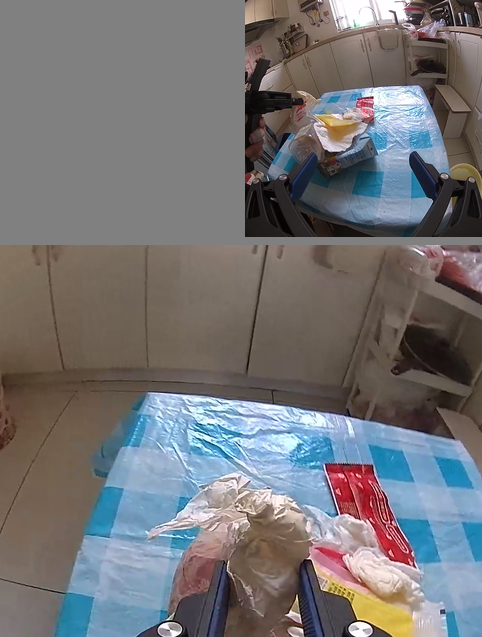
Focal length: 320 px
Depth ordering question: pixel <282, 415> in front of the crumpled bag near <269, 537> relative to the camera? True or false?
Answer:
false
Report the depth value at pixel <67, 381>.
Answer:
114.5cm
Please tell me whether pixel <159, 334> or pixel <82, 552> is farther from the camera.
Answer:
pixel <159, 334>
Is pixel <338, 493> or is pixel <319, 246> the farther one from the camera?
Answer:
pixel <319, 246>
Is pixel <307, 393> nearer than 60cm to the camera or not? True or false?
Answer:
false
